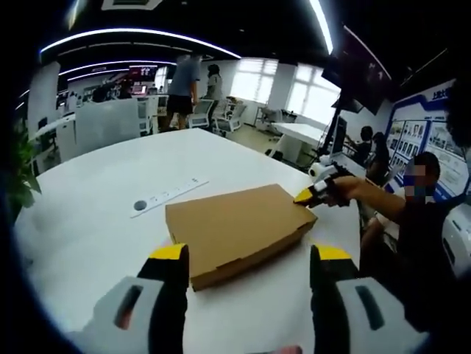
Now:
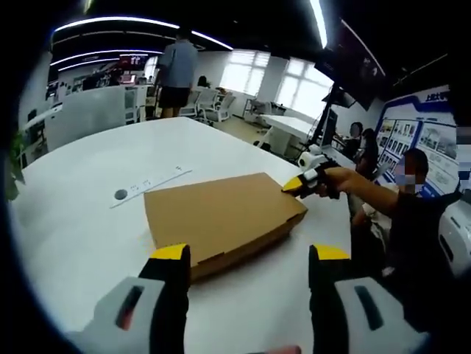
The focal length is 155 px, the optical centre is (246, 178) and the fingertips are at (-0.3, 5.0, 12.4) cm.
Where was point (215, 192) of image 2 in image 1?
[231, 204]
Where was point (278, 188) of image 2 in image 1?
[290, 199]
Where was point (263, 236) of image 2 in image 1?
[276, 243]
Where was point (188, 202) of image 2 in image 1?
[207, 214]
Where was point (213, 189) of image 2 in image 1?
[229, 201]
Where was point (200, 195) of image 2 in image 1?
[218, 207]
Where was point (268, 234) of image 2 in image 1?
[280, 241]
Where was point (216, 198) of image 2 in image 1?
[232, 209]
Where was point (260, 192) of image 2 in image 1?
[272, 204]
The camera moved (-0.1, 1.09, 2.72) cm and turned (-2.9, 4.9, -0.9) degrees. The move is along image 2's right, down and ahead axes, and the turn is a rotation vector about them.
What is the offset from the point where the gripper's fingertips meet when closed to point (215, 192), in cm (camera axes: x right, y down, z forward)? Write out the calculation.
Match in image 1: (231, 204)
Lens distortion: small
Without the rotation = (231, 204) rotated by (2.9, -4.9, 0.9) degrees = (217, 196)
Shift in y = 196 − 192 = 4 px, too small to triangulate
Depth ≈ 29.2 cm
Right of the camera = (x − centre x) × depth ÷ focal length = (215 − 246) × 29.2 ÷ 155 = -5.8 cm
Down from the camera = (y − centre y) × depth ÷ focal length = (192 − 178) × 29.2 ÷ 155 = 2.6 cm
Offset = (right, down, depth) − fingertips = (-5.8, 2.6, 29.2) − (-0.3, 5.0, 12.4) = (-5.5, -2.4, 16.8) cm
Between the fingers? no
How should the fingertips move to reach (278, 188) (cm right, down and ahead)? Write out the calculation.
Match in image 1: (290, 199)
Lens distortion: small
Without the rotation = (290, 199) rotated by (2.9, -4.9, 0.9) degrees = (276, 191)
Shift in y = 191 − 188 = 3 px, too small to triangulate
Depth ≈ 36.4 cm
Right of the camera ≈ 7.7 cm
Down from the camera ≈ 2.3 cm
Offset = (right, down, depth) − fingertips = (7.7, 2.3, 36.4) − (-0.3, 5.0, 12.4) = (8.0, -2.7, 24.0) cm
Between the fingers? no
